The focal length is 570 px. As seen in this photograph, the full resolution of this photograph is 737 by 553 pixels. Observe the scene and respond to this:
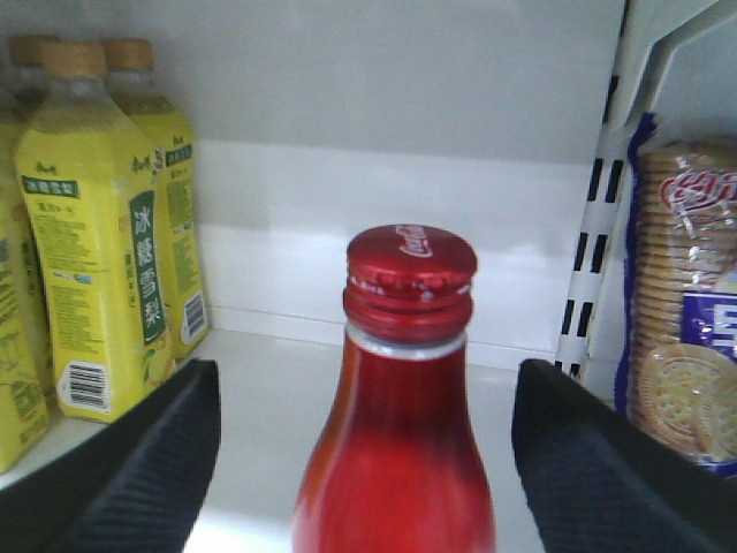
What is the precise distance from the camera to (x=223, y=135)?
1.311 ft

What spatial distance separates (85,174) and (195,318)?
0.508ft

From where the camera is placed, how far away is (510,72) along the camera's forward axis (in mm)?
348

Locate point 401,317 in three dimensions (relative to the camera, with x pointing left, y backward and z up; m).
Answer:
(-0.006, -0.109, -0.011)

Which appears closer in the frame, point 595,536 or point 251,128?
point 595,536

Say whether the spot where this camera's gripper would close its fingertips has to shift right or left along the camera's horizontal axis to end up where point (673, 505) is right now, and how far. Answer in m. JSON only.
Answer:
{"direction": "right", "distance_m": 0.036}

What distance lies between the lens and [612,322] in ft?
1.246

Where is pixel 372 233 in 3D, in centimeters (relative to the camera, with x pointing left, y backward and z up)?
(-0.1, -12.3, 0.5)

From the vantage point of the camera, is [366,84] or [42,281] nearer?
[42,281]

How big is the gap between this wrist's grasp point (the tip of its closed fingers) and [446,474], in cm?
2.3

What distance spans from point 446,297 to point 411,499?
0.044 m

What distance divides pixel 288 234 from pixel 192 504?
12.65 inches

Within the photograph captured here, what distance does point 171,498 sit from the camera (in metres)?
0.094

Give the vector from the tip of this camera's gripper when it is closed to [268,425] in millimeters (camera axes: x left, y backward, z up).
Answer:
(61, -232, -74)

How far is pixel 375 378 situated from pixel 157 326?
0.274 m

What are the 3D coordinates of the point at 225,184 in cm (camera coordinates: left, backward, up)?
(10.3, -41.3, 5.2)

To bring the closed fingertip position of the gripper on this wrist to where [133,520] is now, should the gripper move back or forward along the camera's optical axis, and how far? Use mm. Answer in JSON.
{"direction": "back", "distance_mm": 41}

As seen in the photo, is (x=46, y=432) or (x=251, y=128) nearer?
(x=46, y=432)

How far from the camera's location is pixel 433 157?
0.376 meters

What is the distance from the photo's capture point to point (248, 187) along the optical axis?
0.411 m

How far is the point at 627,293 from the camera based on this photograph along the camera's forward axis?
0.320 meters

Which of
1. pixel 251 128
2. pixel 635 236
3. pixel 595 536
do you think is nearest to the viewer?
pixel 595 536

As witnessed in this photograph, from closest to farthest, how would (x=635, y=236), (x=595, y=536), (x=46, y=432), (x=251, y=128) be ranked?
(x=595, y=536), (x=635, y=236), (x=46, y=432), (x=251, y=128)

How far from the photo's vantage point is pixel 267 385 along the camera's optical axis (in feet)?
1.287

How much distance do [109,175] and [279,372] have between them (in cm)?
17.9

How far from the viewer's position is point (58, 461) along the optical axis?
0.079 metres

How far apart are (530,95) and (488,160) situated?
0.046m
